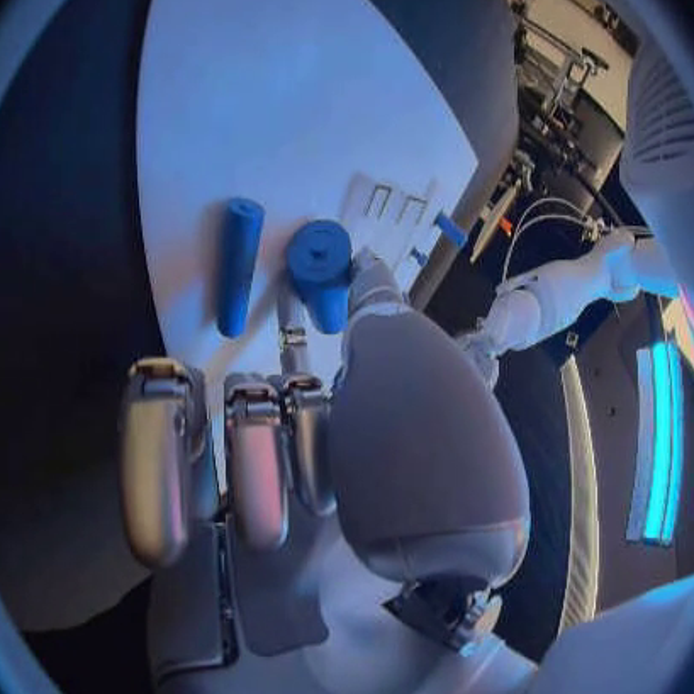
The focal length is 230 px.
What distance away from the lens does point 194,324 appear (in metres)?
0.094

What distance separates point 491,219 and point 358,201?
1621 mm

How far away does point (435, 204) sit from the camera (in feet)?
0.765

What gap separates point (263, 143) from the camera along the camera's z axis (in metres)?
0.070

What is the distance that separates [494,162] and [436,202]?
0.278 meters

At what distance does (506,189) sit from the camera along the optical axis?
112.5 cm

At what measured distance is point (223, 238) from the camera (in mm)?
82

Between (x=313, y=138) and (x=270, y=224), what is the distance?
37mm

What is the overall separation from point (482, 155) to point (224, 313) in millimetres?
384

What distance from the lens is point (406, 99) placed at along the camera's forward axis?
0.339ft

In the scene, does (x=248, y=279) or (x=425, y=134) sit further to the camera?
(x=425, y=134)

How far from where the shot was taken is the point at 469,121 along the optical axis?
6.78 inches

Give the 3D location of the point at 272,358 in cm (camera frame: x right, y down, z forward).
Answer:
(-5.8, 0.7, 17.2)

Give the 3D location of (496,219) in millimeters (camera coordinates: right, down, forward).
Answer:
(1008, -687, 1266)

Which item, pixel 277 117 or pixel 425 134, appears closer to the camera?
pixel 277 117

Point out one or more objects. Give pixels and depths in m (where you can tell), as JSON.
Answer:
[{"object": "short blue peg", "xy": [319, 262]}, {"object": "blue cylinder", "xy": [238, 262], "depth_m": 0.080}]

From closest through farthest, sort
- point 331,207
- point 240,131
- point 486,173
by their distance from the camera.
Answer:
point 240,131 → point 331,207 → point 486,173

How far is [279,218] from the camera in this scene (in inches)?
3.92
